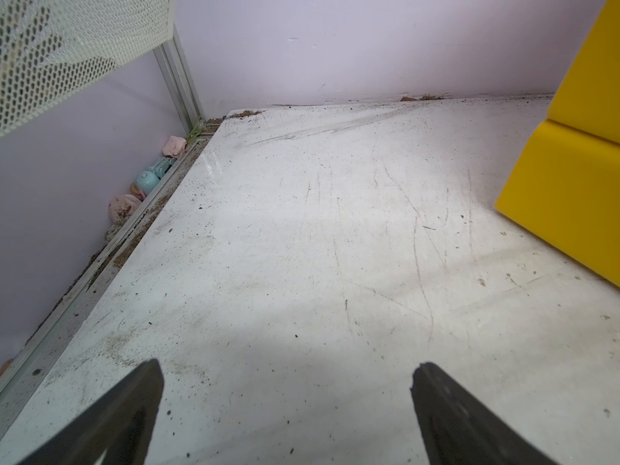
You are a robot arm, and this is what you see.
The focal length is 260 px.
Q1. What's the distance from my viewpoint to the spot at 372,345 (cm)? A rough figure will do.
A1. 17 cm

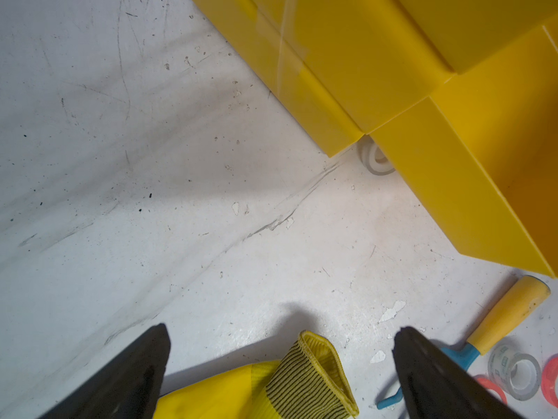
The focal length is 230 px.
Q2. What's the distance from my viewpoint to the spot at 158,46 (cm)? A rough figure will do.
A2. 23 cm

